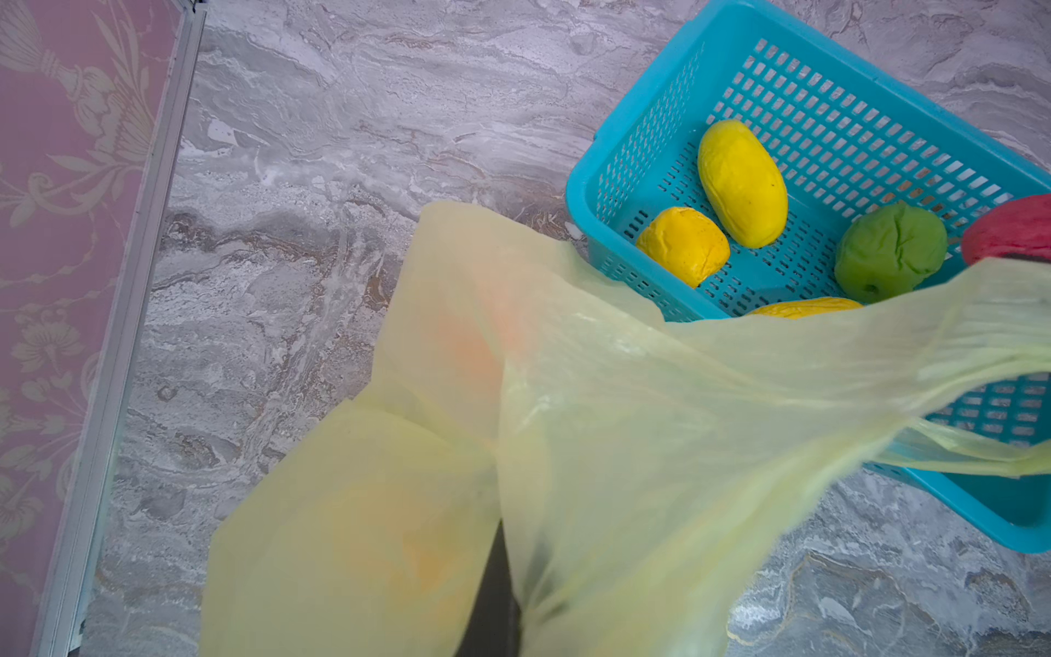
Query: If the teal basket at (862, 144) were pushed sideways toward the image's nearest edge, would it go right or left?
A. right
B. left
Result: A
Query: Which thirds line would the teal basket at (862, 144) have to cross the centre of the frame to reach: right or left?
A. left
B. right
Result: A
